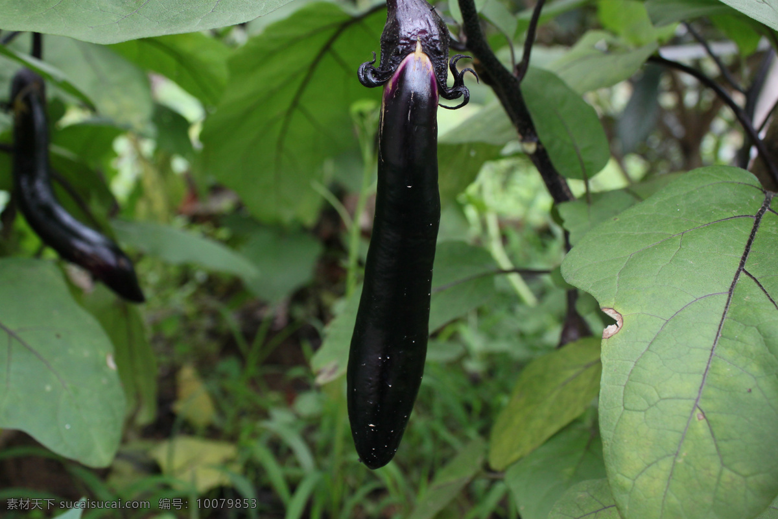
Q: How far into the scene is the large green leaf at (445, 301), counting from the camera? A rough figure will do.
A: 53 cm
Q: Is the spot at pixel (223, 8) at less than 10 cm from the camera?
A: No
Q: Work out how far the dark purple eggplant at (397, 264) is from the camera's viewpoint. A rough figure will do.
A: 34 cm
Q: distance camera the spot at pixel (67, 419)
A rough figure will do.
A: 49 cm
Q: Looking at this photo, what's the depth of the spot at pixel (655, 4)? A rough figure will do.
A: 49 cm
Q: Can you tell how far the spot at pixel (28, 396) is from the camera? A rough figure will do.
A: 48 cm
